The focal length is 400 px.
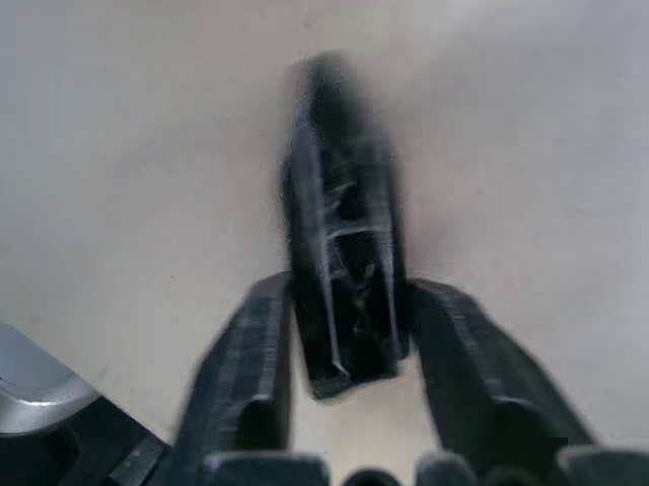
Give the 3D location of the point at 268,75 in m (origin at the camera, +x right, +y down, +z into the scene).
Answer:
(-0.013, -0.039, 0.092)

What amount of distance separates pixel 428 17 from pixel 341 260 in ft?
0.187

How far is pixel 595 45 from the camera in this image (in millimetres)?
86

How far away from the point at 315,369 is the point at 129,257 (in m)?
0.057

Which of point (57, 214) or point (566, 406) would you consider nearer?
point (566, 406)

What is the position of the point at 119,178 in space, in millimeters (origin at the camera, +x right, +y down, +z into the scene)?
(-52, -16, 100)

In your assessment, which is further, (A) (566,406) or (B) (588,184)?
(B) (588,184)

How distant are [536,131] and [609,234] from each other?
3.2 centimetres

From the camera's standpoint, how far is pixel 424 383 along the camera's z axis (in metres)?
0.089

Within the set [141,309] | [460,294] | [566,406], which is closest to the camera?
[566,406]

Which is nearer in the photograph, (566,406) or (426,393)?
(566,406)

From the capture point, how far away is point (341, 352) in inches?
3.61

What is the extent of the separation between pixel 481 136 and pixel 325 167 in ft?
0.125

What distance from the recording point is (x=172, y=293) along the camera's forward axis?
10.7 cm

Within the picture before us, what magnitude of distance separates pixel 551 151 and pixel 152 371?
0.120 meters

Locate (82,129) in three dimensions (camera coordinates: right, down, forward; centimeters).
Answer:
(-6.0, -2.8, 9.7)

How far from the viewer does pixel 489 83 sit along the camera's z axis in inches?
3.51

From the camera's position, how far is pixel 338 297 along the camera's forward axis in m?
0.089

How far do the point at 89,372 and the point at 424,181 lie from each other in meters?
0.108

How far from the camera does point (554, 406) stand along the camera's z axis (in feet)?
0.203

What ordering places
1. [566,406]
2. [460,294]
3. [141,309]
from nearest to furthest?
[566,406], [460,294], [141,309]

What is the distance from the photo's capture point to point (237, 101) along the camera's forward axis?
0.093 m

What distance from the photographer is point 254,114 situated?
9.4 cm
